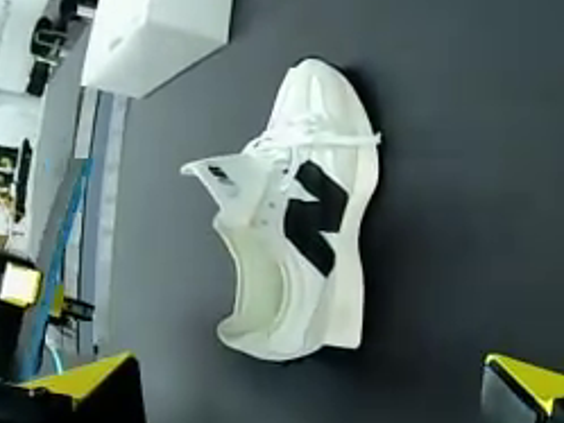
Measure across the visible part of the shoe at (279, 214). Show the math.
Real size ≈ 14.5 cm
Endpoints: (215, 228), (373, 194)
Size in the image = √((373 − 215)² + (228 − 194)²) = 162 px
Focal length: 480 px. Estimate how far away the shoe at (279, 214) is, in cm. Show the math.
Distance from the camera = focal length × real size / size in the image = 480 × 14.5 / 162 = 43.0 cm
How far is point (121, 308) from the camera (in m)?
0.952
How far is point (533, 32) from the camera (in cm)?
32.9
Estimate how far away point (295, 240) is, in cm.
39.8
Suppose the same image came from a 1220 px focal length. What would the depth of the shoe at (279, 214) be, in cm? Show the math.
Distance from the camera = focal length × real size / size in the image = 1220 × 14.5 / 162 = 109.2 cm
